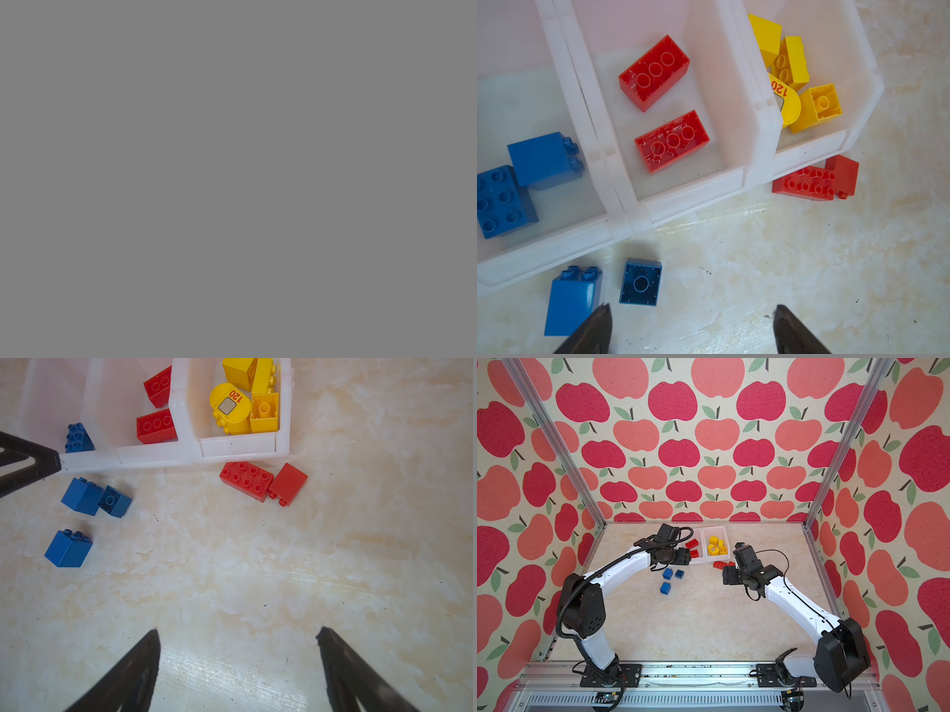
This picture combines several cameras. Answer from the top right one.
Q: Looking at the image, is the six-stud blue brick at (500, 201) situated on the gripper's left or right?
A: left
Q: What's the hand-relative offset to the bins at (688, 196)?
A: 0.4 cm left / 0.2 cm up / 9.8 cm forward
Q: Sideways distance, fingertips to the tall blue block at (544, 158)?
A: 11.6 cm left
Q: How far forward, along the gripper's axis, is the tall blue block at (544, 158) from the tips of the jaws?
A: 9.9 cm
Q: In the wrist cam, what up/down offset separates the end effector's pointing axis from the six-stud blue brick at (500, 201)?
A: 0.5 cm up
